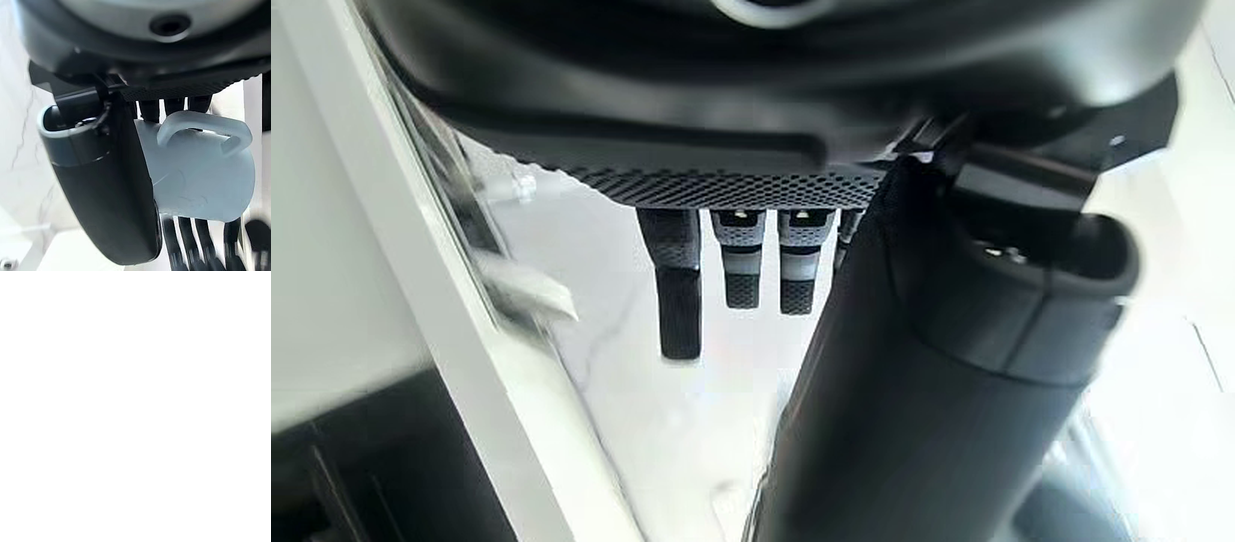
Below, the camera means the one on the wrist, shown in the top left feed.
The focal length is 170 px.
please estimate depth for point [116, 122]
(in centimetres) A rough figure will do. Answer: 6
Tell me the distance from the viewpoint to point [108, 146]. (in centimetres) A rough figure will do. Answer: 6
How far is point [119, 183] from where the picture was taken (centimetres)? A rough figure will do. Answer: 7
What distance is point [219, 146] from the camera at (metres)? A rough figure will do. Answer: 0.11
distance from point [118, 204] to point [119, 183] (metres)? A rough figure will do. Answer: 0.01
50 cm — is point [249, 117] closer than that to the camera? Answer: yes
